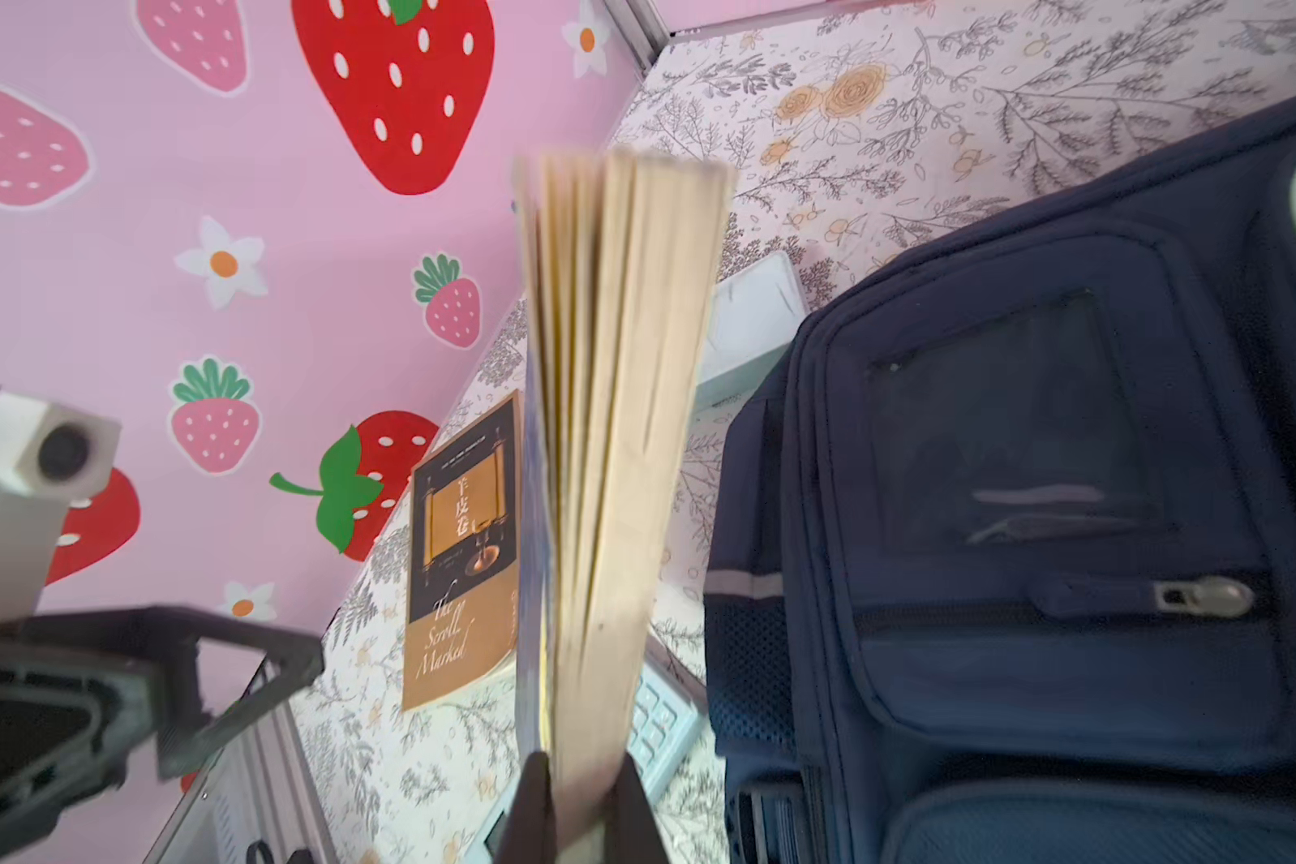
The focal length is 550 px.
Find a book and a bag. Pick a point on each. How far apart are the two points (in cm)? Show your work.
Book: at (465, 565), depth ≈ 42.7 cm
Bag: at (1038, 579), depth ≈ 17.9 cm
Offset across the image ≈ 24.4 cm
Depth offset = 42.7 - 17.9 = 24.8 cm
Straight-line distance = √(offset across the image² + depth offset²) = √(24.4² + 24.8²) = 34.8 cm
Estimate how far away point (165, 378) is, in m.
0.448
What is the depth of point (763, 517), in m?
0.263
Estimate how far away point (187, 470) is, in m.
0.482
